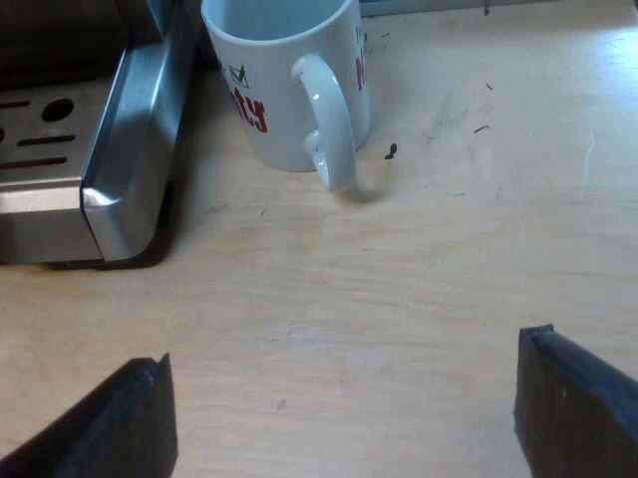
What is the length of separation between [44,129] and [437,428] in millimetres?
261

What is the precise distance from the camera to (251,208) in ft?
1.19

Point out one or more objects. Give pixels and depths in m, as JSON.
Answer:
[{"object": "white mug", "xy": [288, 81], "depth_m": 0.310}]

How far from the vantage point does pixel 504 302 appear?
0.30 meters

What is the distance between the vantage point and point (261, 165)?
1.248ft

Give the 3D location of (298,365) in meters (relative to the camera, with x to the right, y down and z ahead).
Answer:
(-0.014, 0.057, 0.301)

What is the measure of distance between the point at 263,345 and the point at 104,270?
0.364ft

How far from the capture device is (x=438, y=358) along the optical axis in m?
0.29

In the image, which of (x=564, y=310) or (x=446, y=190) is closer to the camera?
(x=564, y=310)

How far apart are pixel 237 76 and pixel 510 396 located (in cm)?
20.9

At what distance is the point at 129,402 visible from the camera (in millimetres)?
89

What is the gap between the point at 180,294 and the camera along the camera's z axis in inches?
13.20

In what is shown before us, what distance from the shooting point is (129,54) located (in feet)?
1.21

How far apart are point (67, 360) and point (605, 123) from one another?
329 mm

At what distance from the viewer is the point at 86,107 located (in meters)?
0.35

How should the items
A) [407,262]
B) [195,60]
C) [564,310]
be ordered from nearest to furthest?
[564,310] → [407,262] → [195,60]

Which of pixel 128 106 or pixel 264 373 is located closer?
pixel 264 373

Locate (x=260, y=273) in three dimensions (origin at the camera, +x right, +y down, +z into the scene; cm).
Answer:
(-3.7, 1.3, 33.5)
